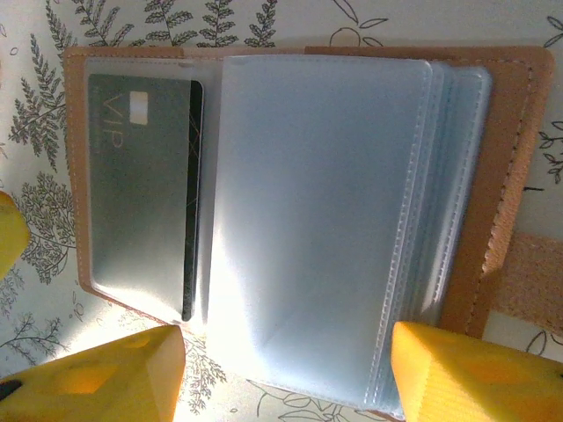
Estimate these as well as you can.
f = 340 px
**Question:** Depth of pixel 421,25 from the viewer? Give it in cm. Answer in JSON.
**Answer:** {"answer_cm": 8.5}

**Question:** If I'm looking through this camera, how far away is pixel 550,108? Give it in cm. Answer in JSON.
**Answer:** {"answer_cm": 7.6}

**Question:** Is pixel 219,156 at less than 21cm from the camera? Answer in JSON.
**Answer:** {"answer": true}

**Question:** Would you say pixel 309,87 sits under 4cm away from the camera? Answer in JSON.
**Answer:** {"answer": false}

